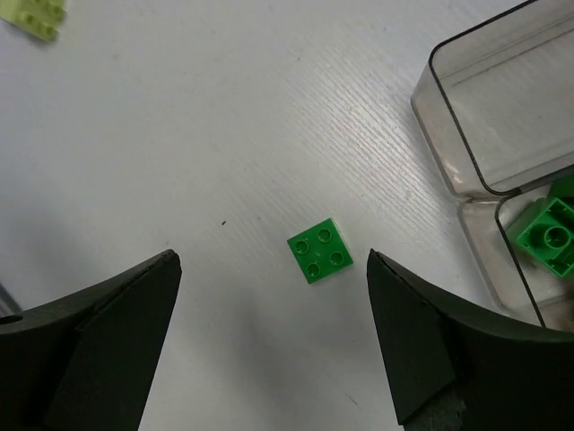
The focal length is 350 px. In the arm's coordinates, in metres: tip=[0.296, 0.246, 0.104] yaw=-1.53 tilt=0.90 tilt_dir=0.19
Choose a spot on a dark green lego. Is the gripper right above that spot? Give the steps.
Dark green lego: at (319, 250)
Where the gripper would land: (297, 247)
Offset right in the image ≈ 0.014 m
Offset up in the image ≈ -0.003 m
Image right, in the arm's axes = (cos(yaw), sin(yaw)) = (cos(-1.53), sin(-1.53)) = (0.041, -0.999)
Image up, in the arm's axes = (-sin(yaw), cos(yaw)) = (0.999, 0.041)
Move = offset right × image right + offset up × image up = 0.014 × (0.041, -0.999) + (-0.003) × (0.999, 0.041) = (-0.002, -0.014) m
Goal = tip + move = (0.296, 0.246) + (-0.002, -0.014) = (0.294, 0.232) m
Distance to move = √((-0.002)² + (-0.014)²) = 0.014 m
Lined up (within 0.02 m)? 0.014 < 0.02, so yes
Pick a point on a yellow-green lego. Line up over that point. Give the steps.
Yellow-green lego: at (39, 17)
Where the gripper would land: (297, 247)
Offset right in the image ≈ -0.194 m
Offset up in the image ≈ 0.163 m
Image right, in the arm's axes = (cos(yaw), sin(yaw)) = (cos(-1.53), sin(-1.53)) = (0.041, -0.999)
Image up, in the arm's axes = (-sin(yaw), cos(yaw)) = (0.999, 0.041)
Move = offset right × image right + offset up × image up = -0.194 × (0.041, -0.999) + 0.163 × (0.999, 0.041) = (0.155, 0.200) m
Goal = tip + move = (0.296, 0.246) + (0.155, 0.200) = (0.451, 0.446) m
Distance to move = √(0.155² + 0.200²) = 0.253 m
Lined up before the move (within 0.02 m)? 0.253 ≥ 0.02, so no
